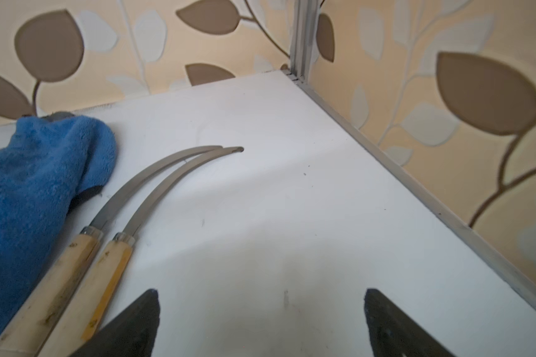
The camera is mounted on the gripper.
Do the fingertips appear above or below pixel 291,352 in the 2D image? above
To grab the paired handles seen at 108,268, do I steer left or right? left
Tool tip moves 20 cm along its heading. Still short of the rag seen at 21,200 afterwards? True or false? false
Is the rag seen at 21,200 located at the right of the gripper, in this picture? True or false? false
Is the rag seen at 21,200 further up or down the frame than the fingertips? up
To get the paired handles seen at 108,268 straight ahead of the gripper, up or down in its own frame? down
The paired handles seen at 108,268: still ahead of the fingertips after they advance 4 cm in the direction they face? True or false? true
